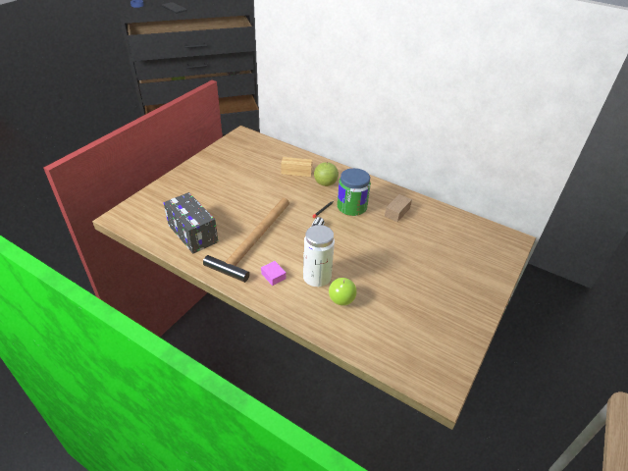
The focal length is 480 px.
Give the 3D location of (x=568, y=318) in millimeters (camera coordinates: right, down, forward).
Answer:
(1057, 344, 2005)

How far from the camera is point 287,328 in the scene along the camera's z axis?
3.302ft

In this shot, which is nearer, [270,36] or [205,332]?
[270,36]

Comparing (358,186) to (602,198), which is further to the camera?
(602,198)

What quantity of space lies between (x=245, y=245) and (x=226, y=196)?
0.232 meters

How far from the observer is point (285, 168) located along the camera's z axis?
4.583 ft

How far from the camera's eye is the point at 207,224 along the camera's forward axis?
44.54 inches

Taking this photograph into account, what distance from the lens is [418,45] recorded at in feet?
4.105

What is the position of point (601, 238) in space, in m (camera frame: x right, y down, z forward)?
(1.178, 0.014, 1.975)

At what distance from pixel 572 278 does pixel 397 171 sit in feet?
3.814

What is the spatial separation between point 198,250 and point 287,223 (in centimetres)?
23.6

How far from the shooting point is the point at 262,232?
3.927 ft

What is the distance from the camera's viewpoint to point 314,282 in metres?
1.077

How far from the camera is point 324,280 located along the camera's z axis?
1077 mm

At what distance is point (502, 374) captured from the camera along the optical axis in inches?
70.74

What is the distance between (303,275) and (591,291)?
161.6cm

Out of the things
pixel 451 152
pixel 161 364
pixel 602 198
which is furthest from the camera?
pixel 602 198
